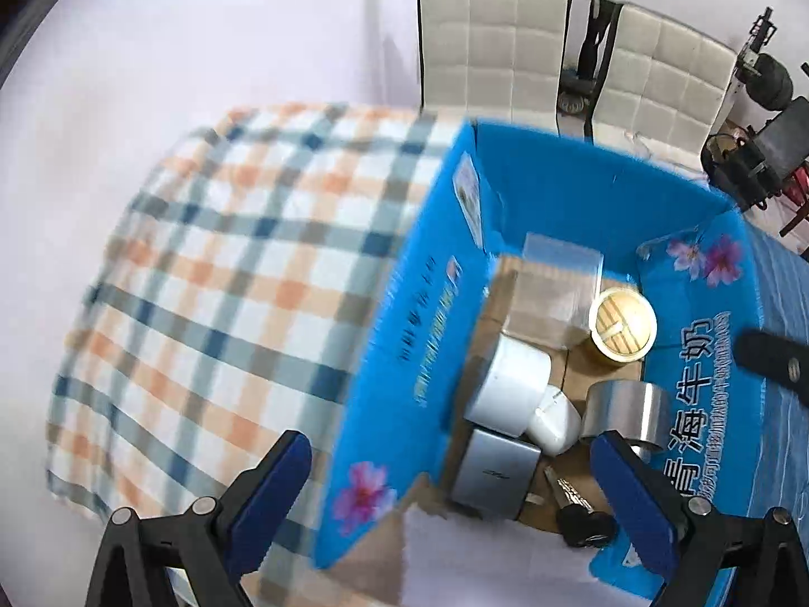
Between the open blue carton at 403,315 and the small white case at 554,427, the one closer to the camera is the open blue carton.
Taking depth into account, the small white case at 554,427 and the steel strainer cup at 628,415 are 59 mm apart.
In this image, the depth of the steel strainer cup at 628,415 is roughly 219 mm.
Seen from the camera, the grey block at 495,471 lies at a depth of 231 mm.
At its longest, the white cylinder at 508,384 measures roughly 64 mm.
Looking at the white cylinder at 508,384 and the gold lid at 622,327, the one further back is the gold lid.
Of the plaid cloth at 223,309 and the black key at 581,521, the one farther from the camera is the plaid cloth.
